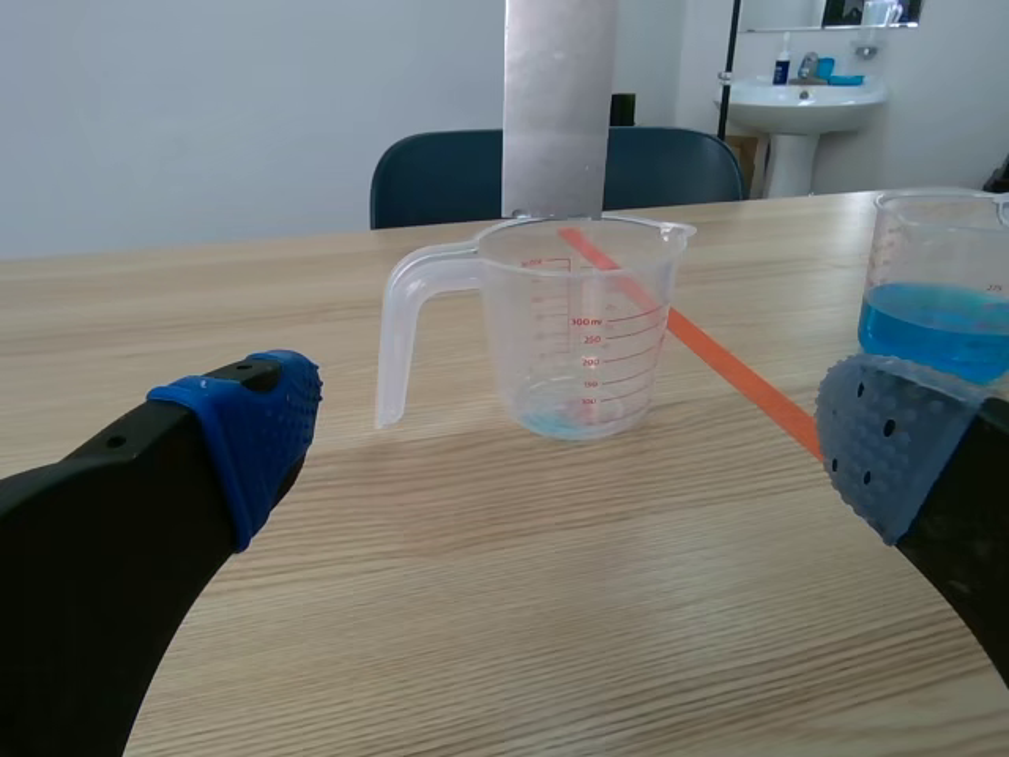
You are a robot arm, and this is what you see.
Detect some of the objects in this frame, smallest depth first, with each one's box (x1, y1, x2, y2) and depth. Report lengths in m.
- clear plastic measuring cup: [375, 214, 695, 440], 0.250 m
- clear plastic measuring cup: [859, 189, 1009, 383], 0.309 m
- orange tape strip: [558, 229, 823, 461], 0.312 m
- dark blue chair: [370, 126, 744, 229], 0.719 m
- white pedestal sink: [728, 79, 888, 197], 1.698 m
- soap bottle: [773, 32, 791, 85], 1.770 m
- silver faucet: [790, 52, 828, 85], 1.789 m

